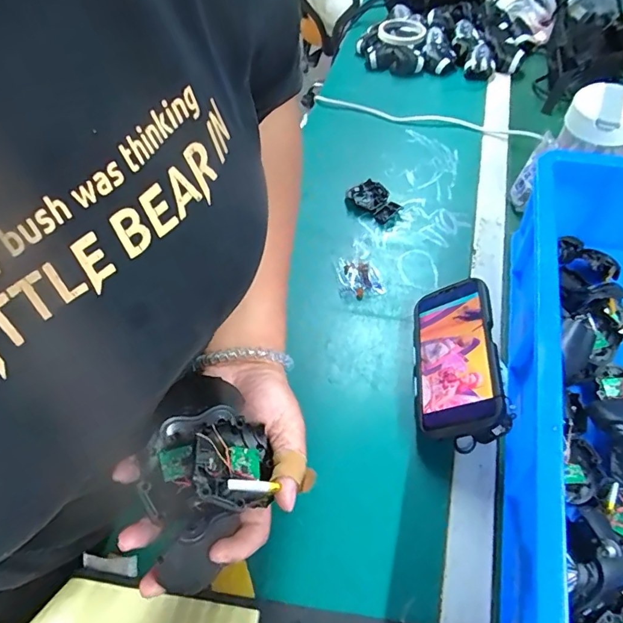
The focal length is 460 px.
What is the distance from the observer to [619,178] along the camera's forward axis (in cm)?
54.6

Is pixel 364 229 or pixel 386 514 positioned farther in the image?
pixel 364 229

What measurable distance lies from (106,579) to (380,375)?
1.044ft

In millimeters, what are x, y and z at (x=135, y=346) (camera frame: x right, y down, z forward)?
(-77, 16, 201)

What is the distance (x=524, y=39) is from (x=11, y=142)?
3.438 feet

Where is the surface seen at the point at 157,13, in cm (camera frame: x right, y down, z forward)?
(-5.5, -10.6, 17.1)

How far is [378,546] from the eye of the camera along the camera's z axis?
40.4 centimetres

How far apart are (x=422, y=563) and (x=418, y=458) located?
0.093 metres

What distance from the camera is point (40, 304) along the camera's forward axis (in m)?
0.165

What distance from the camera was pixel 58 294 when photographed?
168 millimetres

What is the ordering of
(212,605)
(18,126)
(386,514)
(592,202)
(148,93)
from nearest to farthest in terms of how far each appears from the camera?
(18,126) < (148,93) < (212,605) < (386,514) < (592,202)

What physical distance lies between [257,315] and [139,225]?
15.6cm

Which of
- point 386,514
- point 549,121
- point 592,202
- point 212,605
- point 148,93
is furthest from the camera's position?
point 549,121

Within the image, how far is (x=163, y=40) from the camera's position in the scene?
0.174m

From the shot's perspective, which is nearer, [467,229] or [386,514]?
[386,514]

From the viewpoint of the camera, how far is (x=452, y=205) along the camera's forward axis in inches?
26.08

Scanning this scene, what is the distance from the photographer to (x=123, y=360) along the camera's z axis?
0.655 feet

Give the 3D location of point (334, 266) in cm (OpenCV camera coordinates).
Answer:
(3.1, -5.7, 61.1)

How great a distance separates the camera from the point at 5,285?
155mm

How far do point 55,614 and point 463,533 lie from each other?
35.4cm

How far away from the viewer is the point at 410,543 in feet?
1.319

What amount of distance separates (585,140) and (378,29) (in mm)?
545

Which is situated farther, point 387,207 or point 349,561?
point 387,207
